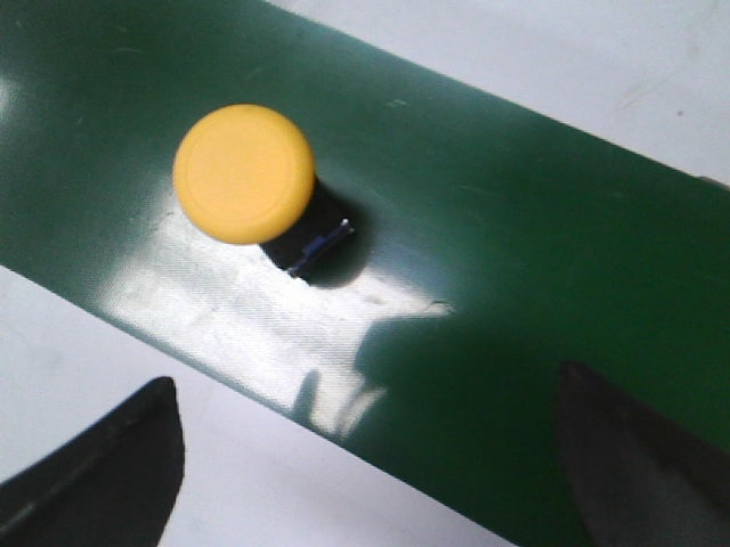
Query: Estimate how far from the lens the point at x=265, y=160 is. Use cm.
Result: In camera coordinates, the point at x=265, y=160 has a depth of 13.6 cm.
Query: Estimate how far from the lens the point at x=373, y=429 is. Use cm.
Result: In camera coordinates, the point at x=373, y=429 has a depth of 20.8 cm.
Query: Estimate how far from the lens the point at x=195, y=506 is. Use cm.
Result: In camera coordinates, the point at x=195, y=506 has a depth of 27.9 cm.
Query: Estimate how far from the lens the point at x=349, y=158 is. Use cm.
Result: In camera coordinates, the point at x=349, y=158 has a depth of 22.3 cm.
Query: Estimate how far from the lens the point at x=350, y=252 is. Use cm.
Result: In camera coordinates, the point at x=350, y=252 has a depth of 21.8 cm.
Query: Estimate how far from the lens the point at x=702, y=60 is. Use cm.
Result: In camera coordinates, the point at x=702, y=60 has a depth of 28.1 cm.
